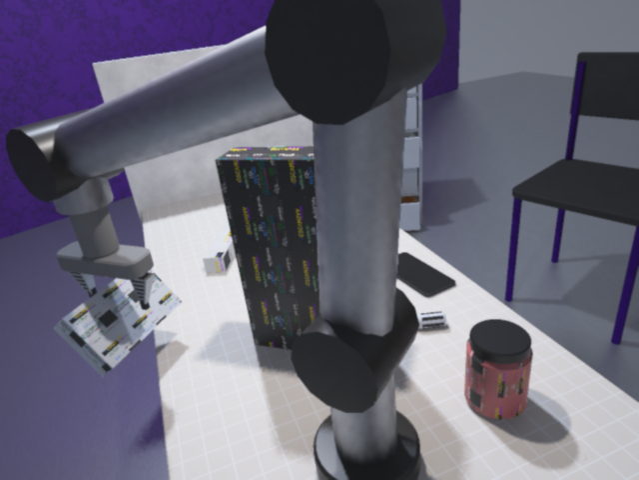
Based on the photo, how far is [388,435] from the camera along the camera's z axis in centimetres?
49.7

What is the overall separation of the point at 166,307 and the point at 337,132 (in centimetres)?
52.9

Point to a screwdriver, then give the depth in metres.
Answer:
(431, 320), 0.745 metres

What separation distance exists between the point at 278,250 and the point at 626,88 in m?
1.539

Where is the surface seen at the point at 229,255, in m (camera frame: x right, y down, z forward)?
(-0.197, 0.034, 1.018)

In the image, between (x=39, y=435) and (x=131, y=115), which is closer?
(x=131, y=115)

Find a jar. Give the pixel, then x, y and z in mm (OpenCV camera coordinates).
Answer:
[497,368], at (208, 150, 545)

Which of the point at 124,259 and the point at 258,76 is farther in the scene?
the point at 124,259

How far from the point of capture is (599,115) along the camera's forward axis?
168.6cm

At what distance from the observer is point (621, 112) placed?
163.0 cm

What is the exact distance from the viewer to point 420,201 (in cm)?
243.7

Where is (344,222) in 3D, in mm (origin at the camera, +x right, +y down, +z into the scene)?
(20, -14, 368)

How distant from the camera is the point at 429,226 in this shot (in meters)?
2.459

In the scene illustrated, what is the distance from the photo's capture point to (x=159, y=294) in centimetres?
76.0

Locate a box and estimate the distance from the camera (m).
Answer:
[115, 322], 0.685 m

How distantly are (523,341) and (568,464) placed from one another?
0.139 m

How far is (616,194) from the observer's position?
1.499 meters

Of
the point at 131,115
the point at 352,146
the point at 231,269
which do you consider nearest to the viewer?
the point at 352,146

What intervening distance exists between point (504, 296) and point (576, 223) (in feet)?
2.563

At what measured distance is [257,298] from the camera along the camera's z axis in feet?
2.350
